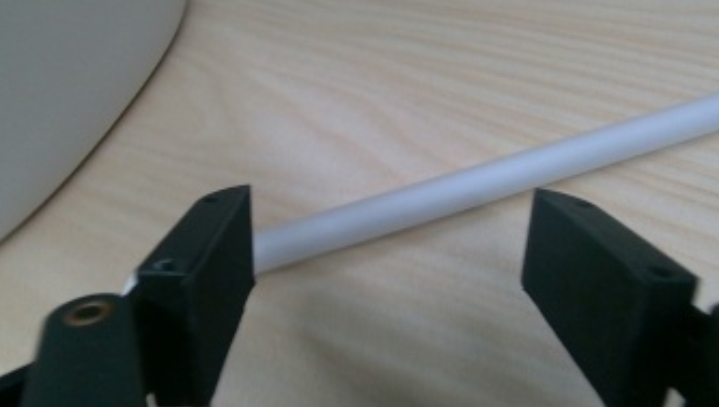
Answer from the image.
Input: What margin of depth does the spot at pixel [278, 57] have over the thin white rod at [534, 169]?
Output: 34 mm
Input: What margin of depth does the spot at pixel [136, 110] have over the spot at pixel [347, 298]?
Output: 35 mm
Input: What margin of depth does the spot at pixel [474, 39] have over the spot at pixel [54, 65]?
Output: 42 mm
